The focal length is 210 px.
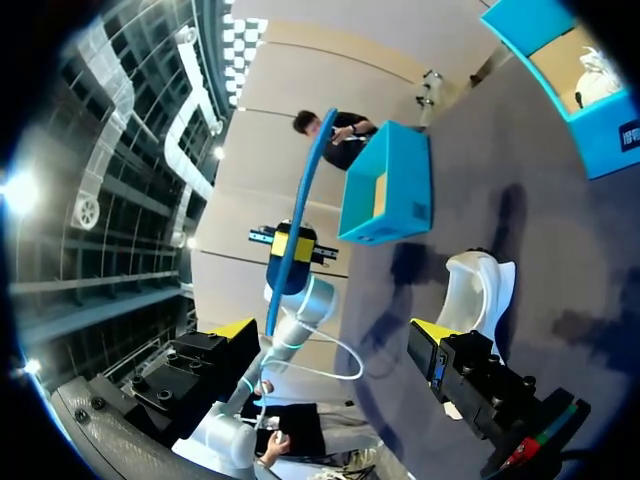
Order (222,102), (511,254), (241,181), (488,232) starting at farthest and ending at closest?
(222,102) > (241,181) > (488,232) > (511,254)

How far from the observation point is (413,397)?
39.0 cm

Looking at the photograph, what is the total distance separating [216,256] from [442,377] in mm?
1800

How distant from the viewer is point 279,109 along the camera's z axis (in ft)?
5.480

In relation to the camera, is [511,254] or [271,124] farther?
[271,124]

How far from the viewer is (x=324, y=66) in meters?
1.544

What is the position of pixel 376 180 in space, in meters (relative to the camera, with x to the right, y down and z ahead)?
(0.182, -0.282, 0.867)

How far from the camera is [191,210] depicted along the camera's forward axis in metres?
5.111

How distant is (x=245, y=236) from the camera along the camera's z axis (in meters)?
1.683

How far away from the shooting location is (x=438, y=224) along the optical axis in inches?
18.40

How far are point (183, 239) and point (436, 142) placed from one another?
21.268ft

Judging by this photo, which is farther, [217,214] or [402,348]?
[217,214]

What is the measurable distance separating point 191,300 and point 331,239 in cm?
597.2

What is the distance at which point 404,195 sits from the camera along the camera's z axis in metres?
0.480

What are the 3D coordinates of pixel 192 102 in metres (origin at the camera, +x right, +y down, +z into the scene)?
(-3.489, -3.532, 3.383)

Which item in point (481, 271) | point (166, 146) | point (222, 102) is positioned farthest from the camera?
point (222, 102)

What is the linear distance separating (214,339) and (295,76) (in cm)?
227.8

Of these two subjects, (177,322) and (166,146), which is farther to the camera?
(177,322)

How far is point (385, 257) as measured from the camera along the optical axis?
2.311ft

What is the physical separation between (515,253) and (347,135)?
1447 mm

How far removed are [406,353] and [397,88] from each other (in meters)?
2.409

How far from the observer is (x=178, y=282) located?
16.940ft

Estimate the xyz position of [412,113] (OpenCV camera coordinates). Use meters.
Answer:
(0.865, -1.465, 1.881)
